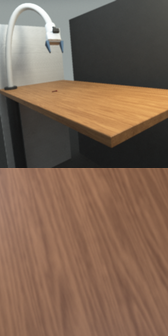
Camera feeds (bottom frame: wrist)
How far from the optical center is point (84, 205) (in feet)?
1.361

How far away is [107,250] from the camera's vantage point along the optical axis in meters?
0.391

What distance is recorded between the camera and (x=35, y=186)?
42.1 cm

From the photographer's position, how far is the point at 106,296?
1.205 ft

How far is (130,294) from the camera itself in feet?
1.215
